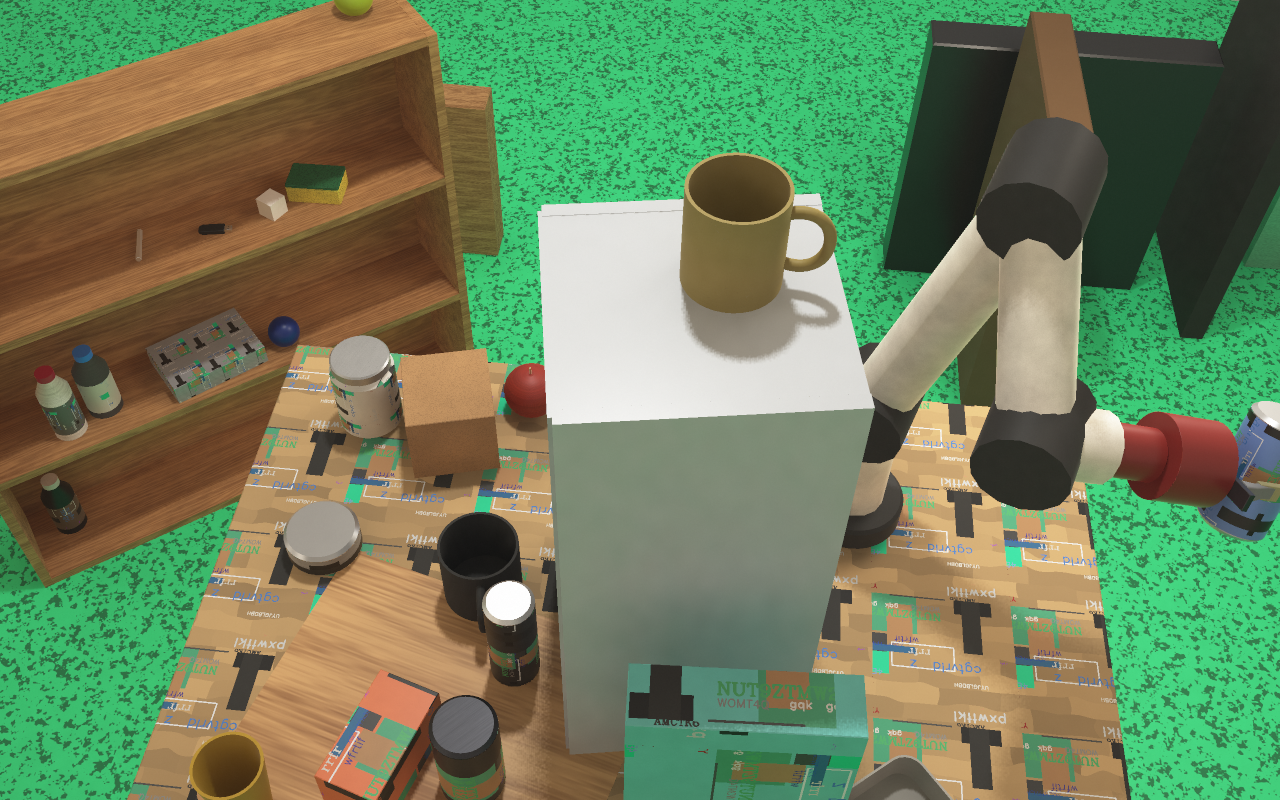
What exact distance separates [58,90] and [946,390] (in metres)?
1.771

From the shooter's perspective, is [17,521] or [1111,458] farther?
[17,521]

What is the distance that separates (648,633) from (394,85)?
1.424 m

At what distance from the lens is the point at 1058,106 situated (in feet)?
7.241

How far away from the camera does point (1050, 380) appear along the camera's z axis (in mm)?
1127

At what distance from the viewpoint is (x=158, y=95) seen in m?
1.948

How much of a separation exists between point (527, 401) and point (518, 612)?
0.362 metres

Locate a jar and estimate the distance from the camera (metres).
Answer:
(365, 386), 1.538 metres

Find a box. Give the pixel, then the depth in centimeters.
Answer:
(449, 413), 151.0 centimeters

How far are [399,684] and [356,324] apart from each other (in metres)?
1.232

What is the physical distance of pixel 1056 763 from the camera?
1349mm

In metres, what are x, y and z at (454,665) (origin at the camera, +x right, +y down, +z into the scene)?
(-0.200, 0.287, 1.409)

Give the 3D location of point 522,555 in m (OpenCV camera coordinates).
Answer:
(-0.135, 0.179, 1.503)

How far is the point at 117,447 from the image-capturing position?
98.32 inches

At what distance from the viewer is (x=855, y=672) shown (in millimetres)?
1413

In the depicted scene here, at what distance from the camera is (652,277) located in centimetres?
103.8

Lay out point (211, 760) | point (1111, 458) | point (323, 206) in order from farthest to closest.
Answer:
point (323, 206) > point (211, 760) > point (1111, 458)

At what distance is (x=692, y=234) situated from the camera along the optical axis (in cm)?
97.6

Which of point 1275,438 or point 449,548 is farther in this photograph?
point 449,548
